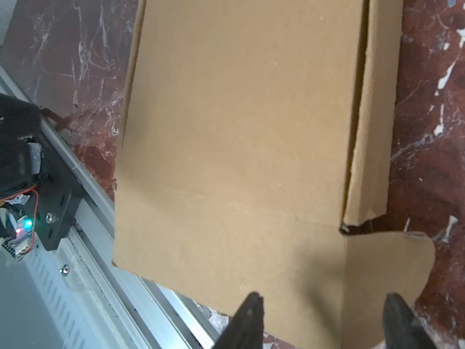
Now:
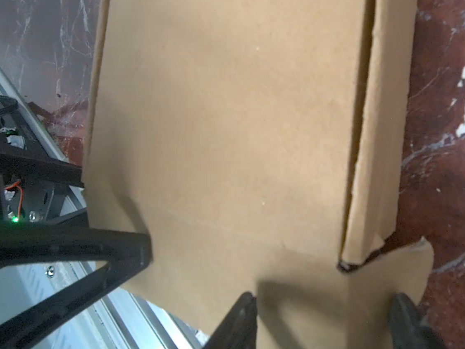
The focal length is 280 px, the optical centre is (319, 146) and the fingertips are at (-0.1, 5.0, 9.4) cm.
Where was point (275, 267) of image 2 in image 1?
[288, 236]
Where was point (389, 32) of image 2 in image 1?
[379, 52]
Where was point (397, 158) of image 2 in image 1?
[386, 153]
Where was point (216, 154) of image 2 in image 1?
[241, 148]
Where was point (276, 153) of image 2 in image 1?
[291, 146]
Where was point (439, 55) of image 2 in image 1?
[419, 70]
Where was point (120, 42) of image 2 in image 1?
[152, 56]
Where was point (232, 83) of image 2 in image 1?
[255, 91]
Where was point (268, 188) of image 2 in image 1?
[283, 172]
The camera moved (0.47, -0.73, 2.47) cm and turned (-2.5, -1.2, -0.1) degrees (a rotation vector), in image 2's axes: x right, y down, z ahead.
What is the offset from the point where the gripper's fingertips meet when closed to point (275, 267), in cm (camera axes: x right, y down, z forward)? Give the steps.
Same point in image 1: (288, 236)
Lens distortion: small
Corrected for the turn = (288, 236) rotated by (2.5, 1.2, 0.1) degrees = (294, 222)
Disparity in y = 222 - 267 = -45 px
Pixels from centre = 222 - 146 = 76 px
Depth = (focal length × move down - pixels from centre × move ahead) / disparity = (280 × (-0.73) - 76 × 2.47) / (-45) = (-204.4 - 187.72) / (-45) = -392.12 / (-45) = 8.7 cm
Right of the camera ≈ -1.4 cm
Down from the camera ≈ 3.5 cm
Offset = (right, down, depth) - fingertips = (-1.4, 3.5, 8.7) - (-0.1, 5.0, 9.4) = (-1.3, -1.5, -0.7) cm
Would the fingertips close on that exact spot? maybe
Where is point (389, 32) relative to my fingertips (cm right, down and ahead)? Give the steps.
Same point in image 1: (379, 52)
Lens distortion: small
Corrected for the turn = (379, 52) rotated by (2.5, 1.2, 0.1) degrees = (386, 38)
Disparity in y = 38 - 32 = 6 px, too small to triangulate
Depth by eye ≈ 8.7 cm
Right of the camera ≈ 2.2 cm
Down from the camera ≈ -3.3 cm
Offset = (right, down, depth) - fingertips = (2.2, -3.3, 8.7) - (-0.1, 5.0, 9.4) = (2.3, -8.3, -0.7) cm
Would the fingertips close on that exact spot? no
